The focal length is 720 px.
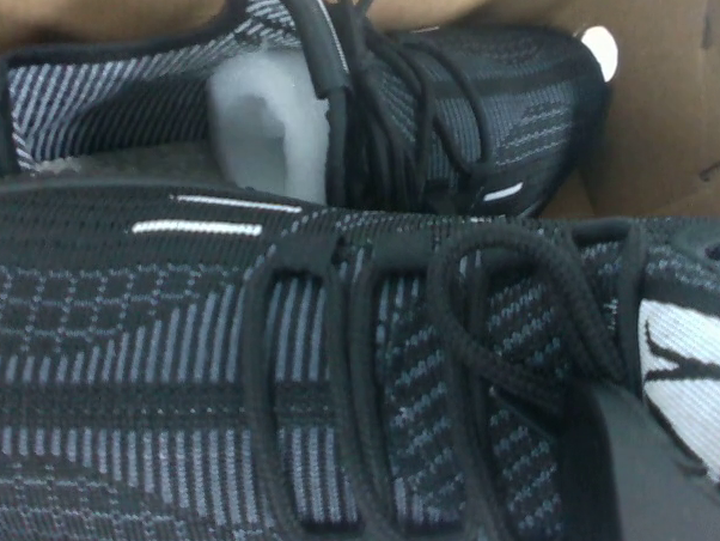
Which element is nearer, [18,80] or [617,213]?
[18,80]

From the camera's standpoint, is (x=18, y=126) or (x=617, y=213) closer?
(x=18, y=126)

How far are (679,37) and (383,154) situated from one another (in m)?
0.157

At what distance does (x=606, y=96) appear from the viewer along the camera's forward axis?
330 millimetres

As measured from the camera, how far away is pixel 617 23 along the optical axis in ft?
1.055

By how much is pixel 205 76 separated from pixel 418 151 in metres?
0.076

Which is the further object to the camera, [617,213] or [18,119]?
[617,213]

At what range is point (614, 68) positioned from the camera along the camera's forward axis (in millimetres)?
329

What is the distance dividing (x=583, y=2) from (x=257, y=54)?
17.7 cm

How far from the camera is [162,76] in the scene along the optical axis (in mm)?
238

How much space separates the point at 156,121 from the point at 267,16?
0.065 metres

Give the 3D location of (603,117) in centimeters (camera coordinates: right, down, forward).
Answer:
(11.1, -7.0, 33.5)

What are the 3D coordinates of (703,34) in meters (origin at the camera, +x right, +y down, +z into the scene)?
(0.134, -0.092, 0.286)

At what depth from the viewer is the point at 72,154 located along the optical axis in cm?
24.9

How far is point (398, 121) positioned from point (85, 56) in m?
0.098

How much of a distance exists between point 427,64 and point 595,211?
0.139m

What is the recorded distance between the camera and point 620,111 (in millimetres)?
331

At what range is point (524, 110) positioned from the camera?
0.940 feet

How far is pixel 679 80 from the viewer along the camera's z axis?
30.0 cm

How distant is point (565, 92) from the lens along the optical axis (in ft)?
0.998

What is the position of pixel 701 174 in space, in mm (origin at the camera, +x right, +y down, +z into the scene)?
(140, -40, 301)
